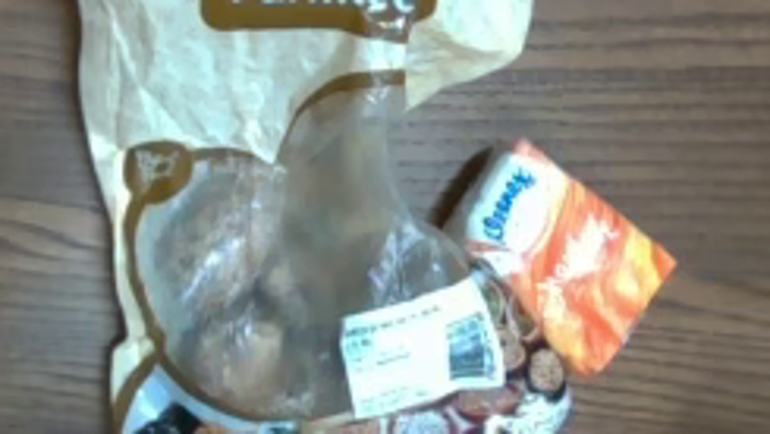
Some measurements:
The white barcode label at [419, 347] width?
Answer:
31 mm.
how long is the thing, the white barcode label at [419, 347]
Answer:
46 mm.
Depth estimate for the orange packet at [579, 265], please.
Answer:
350 mm.
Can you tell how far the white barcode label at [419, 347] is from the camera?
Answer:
308 mm.
